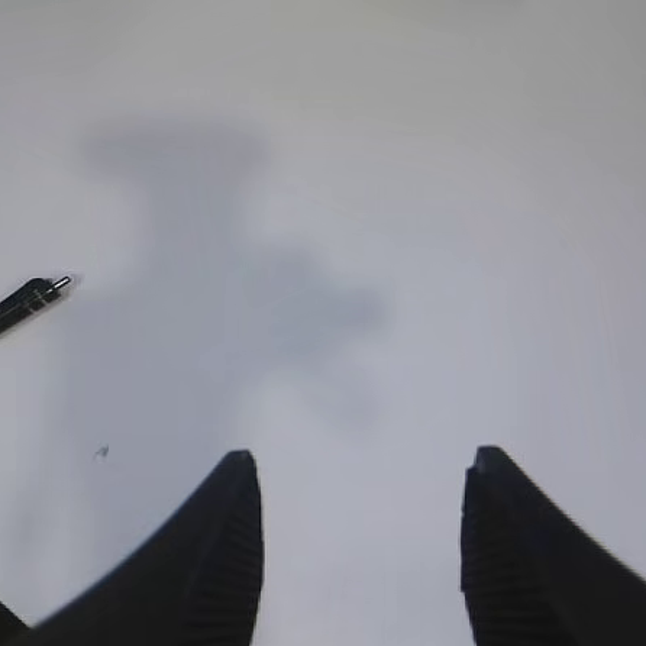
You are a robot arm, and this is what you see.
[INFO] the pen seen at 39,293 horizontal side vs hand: left
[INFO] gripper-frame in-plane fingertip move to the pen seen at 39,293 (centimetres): left 16.8, down 7.3
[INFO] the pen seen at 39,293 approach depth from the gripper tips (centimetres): 26.3
